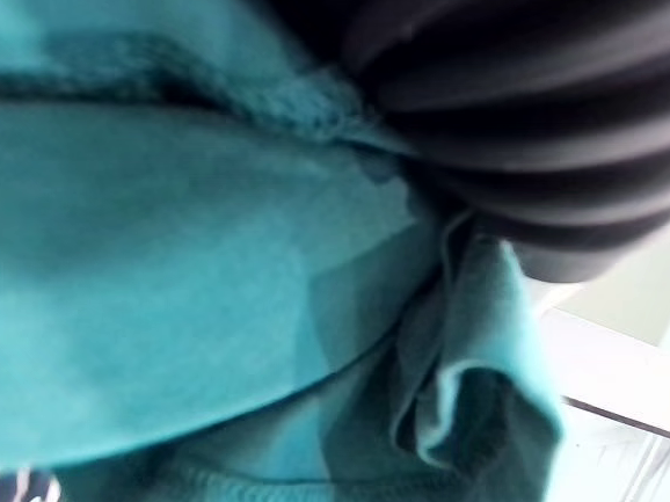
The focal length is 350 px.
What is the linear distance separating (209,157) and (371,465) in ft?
0.27

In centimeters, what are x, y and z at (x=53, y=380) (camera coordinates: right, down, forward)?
(-5.2, 2.4, 6.6)

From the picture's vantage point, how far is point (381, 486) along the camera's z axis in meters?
0.09

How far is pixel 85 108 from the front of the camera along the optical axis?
0.07m

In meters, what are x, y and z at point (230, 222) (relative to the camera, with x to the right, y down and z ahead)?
(-0.021, -0.006, 0.070)

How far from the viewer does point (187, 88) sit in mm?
69

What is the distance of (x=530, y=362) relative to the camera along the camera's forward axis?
0.197 ft

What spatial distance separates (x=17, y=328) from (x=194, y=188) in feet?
0.13

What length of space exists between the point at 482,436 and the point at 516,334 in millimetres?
29

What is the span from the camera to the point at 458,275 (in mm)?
75

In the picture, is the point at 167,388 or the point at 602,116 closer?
the point at 602,116

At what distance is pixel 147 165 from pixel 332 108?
0.04 m

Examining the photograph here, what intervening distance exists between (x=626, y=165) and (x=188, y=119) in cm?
7.9

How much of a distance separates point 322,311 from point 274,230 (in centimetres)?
2.1

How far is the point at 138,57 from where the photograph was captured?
0.07 metres

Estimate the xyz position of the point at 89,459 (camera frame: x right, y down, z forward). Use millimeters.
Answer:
(-53, 45, 76)

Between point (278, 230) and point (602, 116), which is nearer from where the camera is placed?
point (602, 116)

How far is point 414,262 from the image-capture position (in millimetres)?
84

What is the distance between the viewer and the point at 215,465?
0.08m

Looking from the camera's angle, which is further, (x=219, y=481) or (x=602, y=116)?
(x=219, y=481)

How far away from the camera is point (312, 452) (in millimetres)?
84
